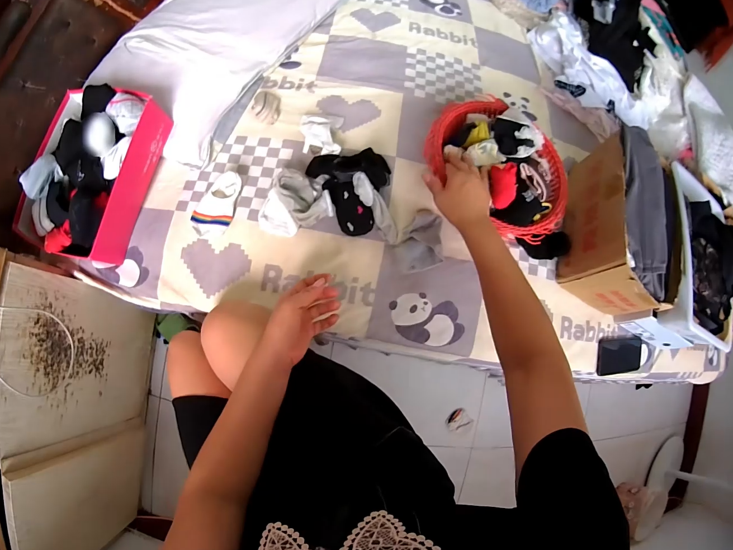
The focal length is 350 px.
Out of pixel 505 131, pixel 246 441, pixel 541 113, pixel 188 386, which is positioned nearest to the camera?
pixel 246 441

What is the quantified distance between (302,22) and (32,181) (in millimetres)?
657

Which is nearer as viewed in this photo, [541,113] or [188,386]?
[188,386]

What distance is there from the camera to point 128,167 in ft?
1.442

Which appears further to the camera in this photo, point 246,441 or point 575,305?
point 575,305

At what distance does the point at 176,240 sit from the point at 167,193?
10.0 cm

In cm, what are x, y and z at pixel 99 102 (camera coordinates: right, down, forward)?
(-45.4, -30.9, 41.0)

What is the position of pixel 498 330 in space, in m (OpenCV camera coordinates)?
(0.166, 0.067, 0.404)

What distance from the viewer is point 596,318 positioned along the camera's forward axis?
62.4cm

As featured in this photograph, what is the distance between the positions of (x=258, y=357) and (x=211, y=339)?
4.52 inches

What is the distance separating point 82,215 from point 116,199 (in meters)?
0.064

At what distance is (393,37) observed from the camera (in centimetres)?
70.5

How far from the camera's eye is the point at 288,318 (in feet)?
1.349

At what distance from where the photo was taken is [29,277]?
0.343 meters

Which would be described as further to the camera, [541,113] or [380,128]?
[541,113]

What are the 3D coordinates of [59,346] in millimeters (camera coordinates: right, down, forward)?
(-551, 135, 433)

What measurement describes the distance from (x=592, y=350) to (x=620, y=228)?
0.286 meters

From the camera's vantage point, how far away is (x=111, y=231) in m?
0.445

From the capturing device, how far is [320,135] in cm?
57.6

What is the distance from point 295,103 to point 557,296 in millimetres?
657

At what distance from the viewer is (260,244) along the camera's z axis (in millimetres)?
552

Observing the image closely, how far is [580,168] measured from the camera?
64.4cm

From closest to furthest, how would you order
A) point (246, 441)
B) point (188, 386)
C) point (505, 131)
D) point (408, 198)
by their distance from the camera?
point (246, 441), point (188, 386), point (505, 131), point (408, 198)
